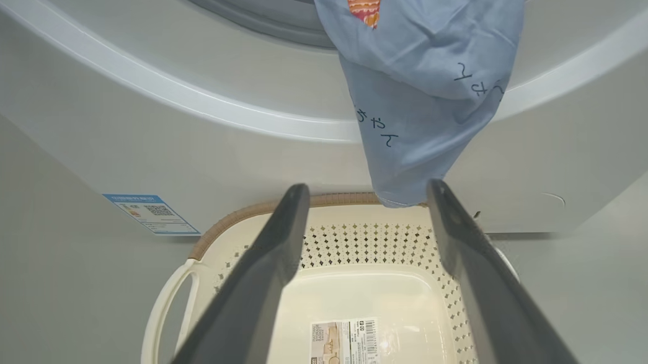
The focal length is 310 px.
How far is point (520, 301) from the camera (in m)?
0.06
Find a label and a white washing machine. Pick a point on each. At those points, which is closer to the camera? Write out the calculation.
Label: pixel (343, 338), depth ≈ 35.5 cm
White washing machine: pixel (150, 54), depth ≈ 22.2 cm
Depths: 22.2 < 35.5
Closer: white washing machine
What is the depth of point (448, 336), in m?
0.35
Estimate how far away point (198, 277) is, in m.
0.28
